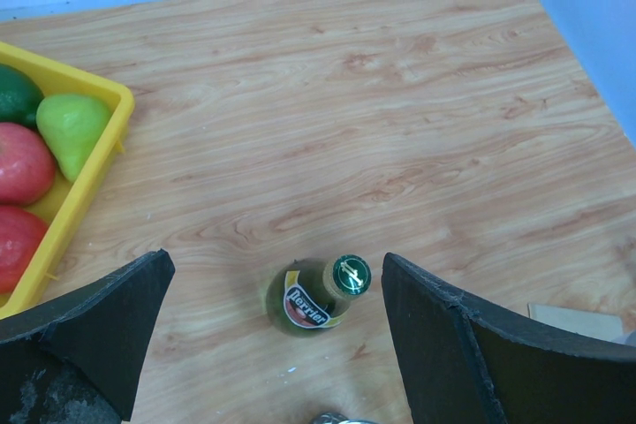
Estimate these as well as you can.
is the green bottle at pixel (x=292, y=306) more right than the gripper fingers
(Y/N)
Y

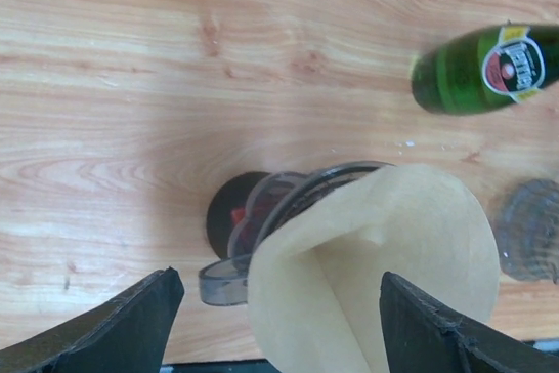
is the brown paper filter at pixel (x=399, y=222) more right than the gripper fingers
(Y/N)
Y

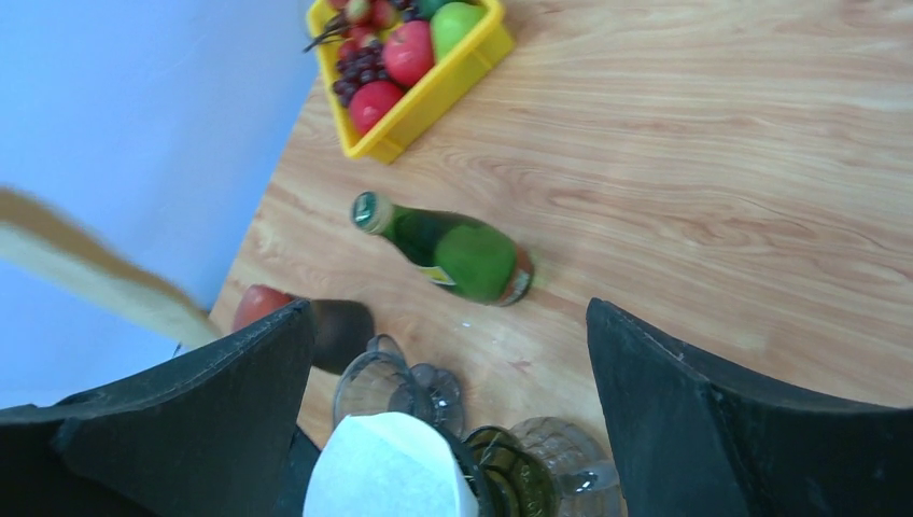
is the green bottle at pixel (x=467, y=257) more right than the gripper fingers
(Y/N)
Y

